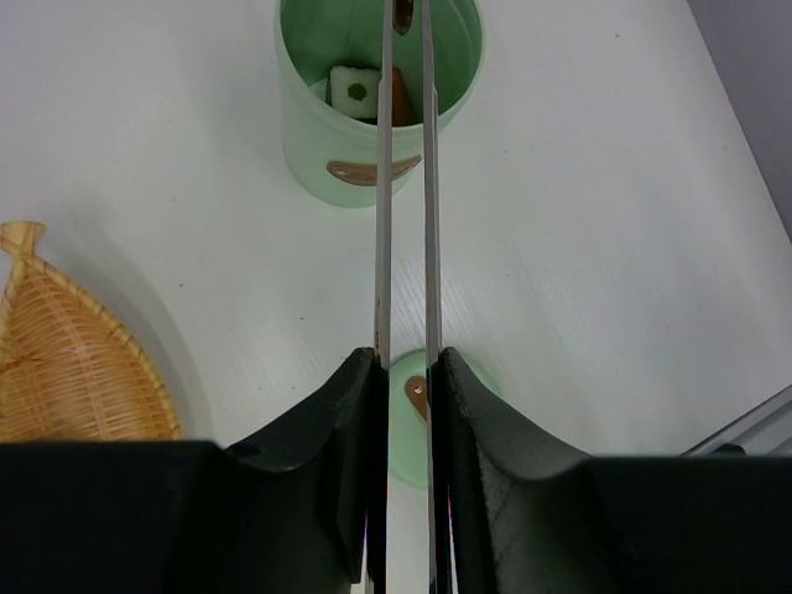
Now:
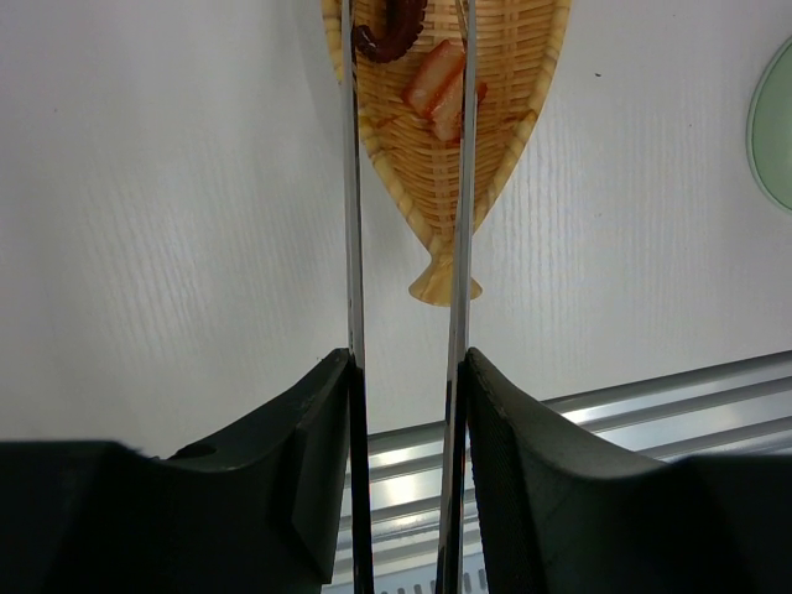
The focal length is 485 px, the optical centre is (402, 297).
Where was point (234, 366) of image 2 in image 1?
out of view
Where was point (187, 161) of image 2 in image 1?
out of view
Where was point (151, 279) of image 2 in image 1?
out of view
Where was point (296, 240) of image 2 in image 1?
out of view
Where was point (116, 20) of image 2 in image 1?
out of view
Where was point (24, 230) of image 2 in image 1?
out of view
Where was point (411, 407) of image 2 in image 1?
out of view
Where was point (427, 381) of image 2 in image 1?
out of view
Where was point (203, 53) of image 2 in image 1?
out of view
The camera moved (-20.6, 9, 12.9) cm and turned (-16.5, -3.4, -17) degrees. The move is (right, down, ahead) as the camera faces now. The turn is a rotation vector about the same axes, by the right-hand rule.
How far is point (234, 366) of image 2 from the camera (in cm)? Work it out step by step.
Match in image 1: out of view, so can't triangulate
Depth ≈ 26.4 cm
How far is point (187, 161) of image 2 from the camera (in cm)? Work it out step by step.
Match in image 1: out of view, so can't triangulate
Depth ≈ 23.3 cm
